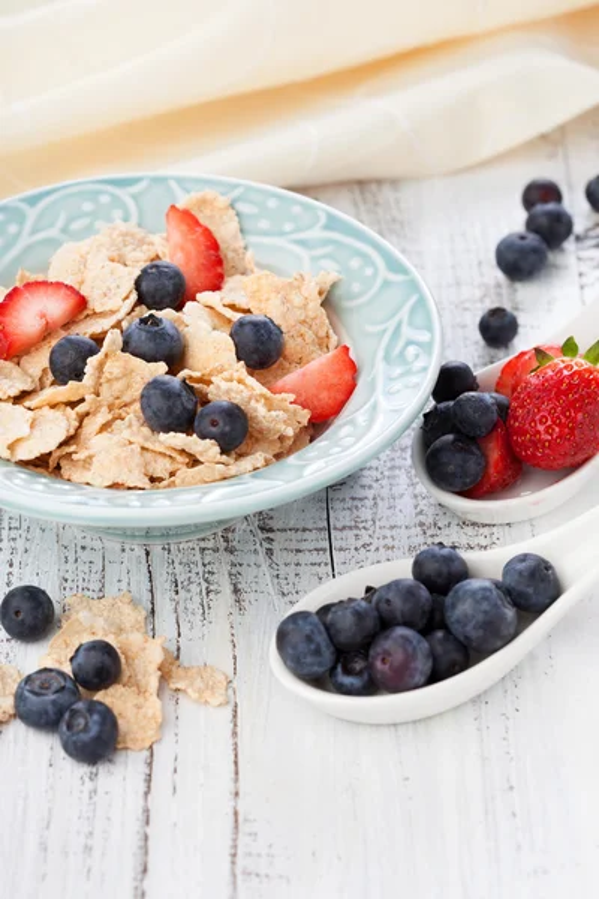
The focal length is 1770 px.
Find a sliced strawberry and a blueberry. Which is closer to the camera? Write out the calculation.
Sliced strawberry: pixel (193, 252), depth ≈ 43.3 cm
Blueberry: pixel (481, 615), depth ≈ 36.0 cm
Comparison: 36.0 < 43.3
Closer: blueberry
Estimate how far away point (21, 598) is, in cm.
38.1
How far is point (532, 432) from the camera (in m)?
0.40
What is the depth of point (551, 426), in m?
0.40
